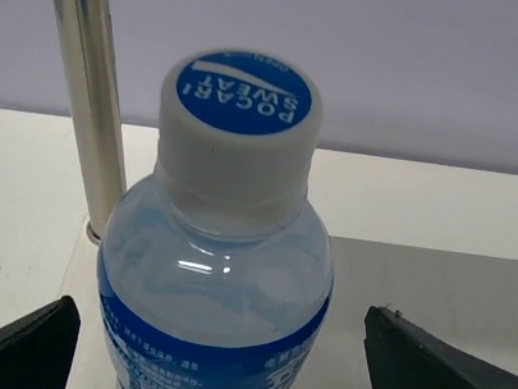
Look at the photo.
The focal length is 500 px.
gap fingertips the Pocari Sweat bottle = 4.6 centimeters
